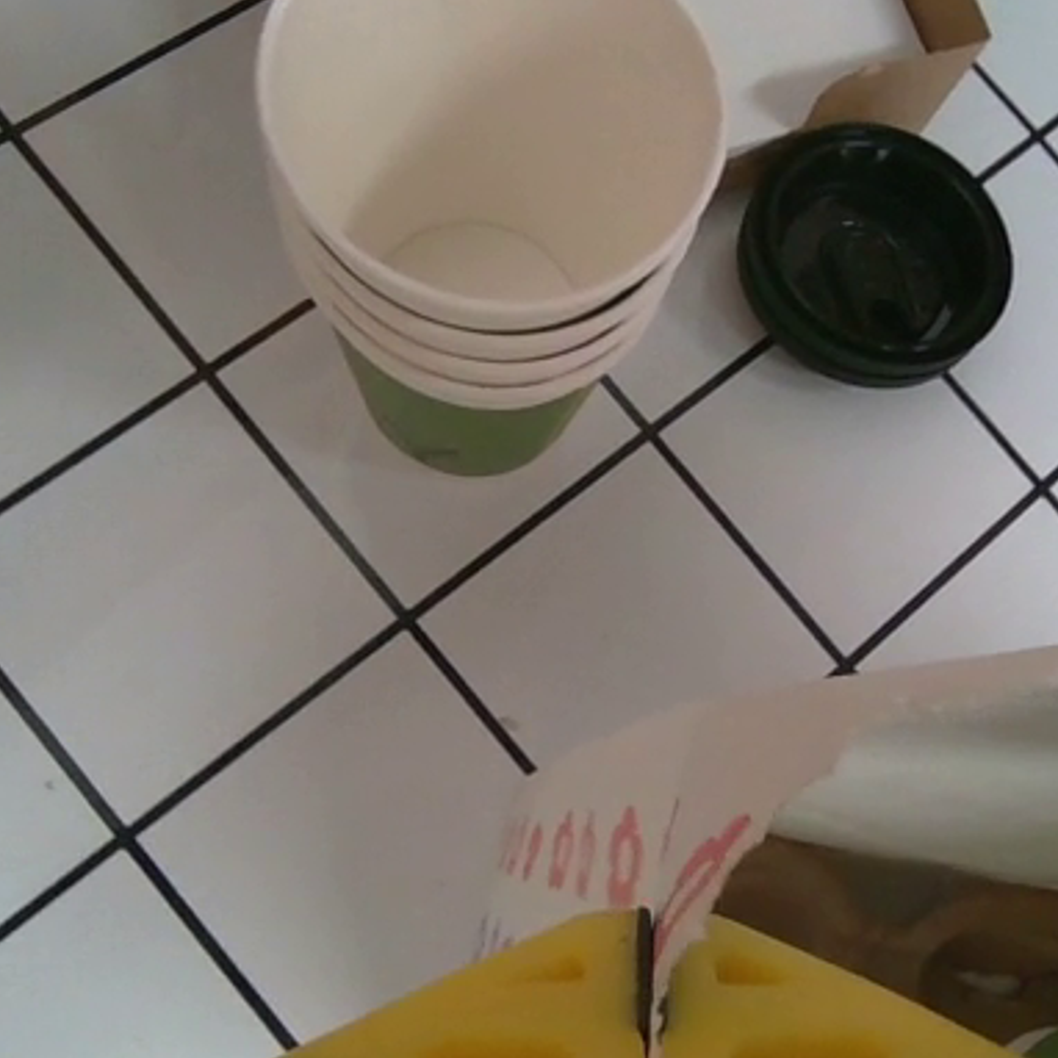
Operator: Not the pixel distance, the real one: how far is the mint-green cup seen at (x=466, y=441) from the black lid seen at (x=873, y=239)?
Robot: Best guess: 17.1 centimeters.
Operator: In the real world, how wide is the black lid seen at (x=873, y=239)?
Robot: 8.7 centimeters wide.
Operator: Need the closer of the mint-green cup seen at (x=466, y=441) and the black lid seen at (x=873, y=239) to the camera.
Robot: Should be the mint-green cup.
